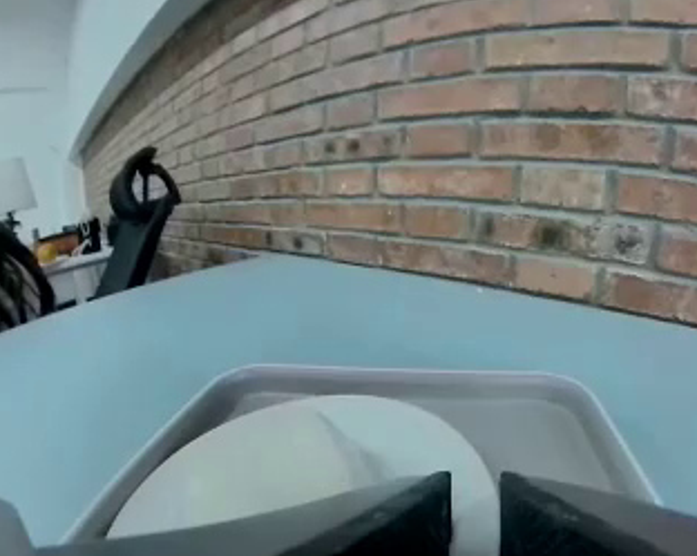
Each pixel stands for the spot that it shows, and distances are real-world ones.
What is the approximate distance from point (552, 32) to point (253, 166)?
675 millimetres

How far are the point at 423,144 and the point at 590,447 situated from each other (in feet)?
1.515

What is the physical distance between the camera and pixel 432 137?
0.474 m

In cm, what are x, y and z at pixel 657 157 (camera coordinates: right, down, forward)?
(32.6, -14.9, 26.2)

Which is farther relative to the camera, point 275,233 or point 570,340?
point 275,233

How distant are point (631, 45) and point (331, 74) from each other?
1.590ft

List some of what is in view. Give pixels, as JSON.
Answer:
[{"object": "plate", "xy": [287, 456]}]

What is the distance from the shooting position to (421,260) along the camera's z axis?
0.528 metres

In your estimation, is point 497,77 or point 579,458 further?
point 497,77

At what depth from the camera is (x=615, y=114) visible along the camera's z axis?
11.39 inches

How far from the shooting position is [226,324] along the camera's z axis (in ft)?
1.333

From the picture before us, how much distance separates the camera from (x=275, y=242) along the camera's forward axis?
0.808 m

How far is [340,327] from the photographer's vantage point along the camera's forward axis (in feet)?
1.200

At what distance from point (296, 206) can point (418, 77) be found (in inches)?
14.18

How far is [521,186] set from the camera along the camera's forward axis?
0.390 m

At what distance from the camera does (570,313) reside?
336mm

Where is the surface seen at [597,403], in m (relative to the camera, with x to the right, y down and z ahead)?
(0.130, 0.068, 0.140)

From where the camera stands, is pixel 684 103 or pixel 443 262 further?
pixel 443 262
